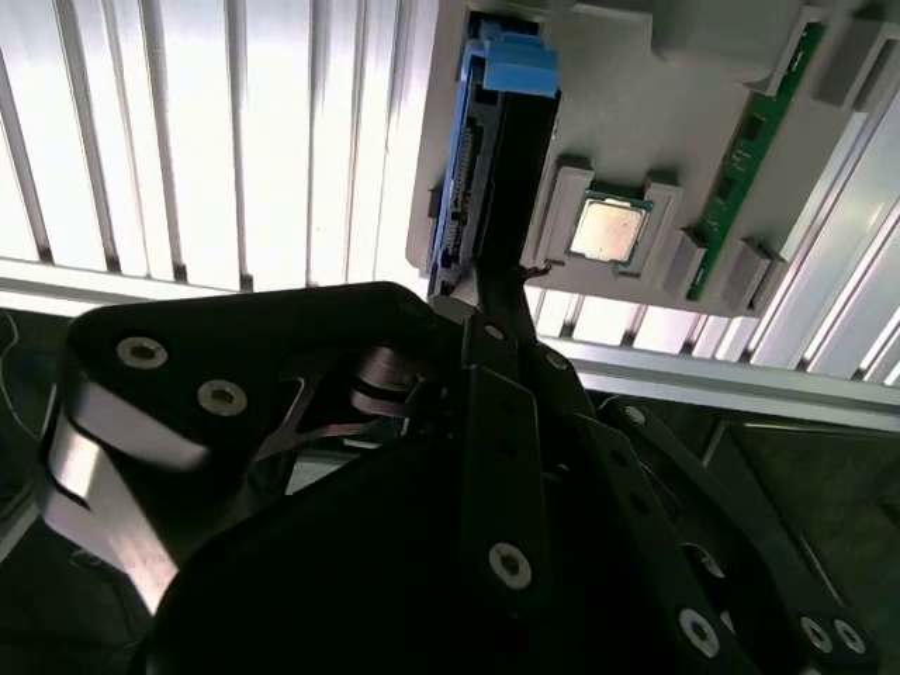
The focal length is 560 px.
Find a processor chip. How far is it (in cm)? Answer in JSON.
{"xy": [608, 229], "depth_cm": 28.9}
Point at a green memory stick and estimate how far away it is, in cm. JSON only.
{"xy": [767, 127], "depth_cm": 25.1}
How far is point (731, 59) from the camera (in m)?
0.133
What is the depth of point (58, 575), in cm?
187.4
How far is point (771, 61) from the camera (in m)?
0.134
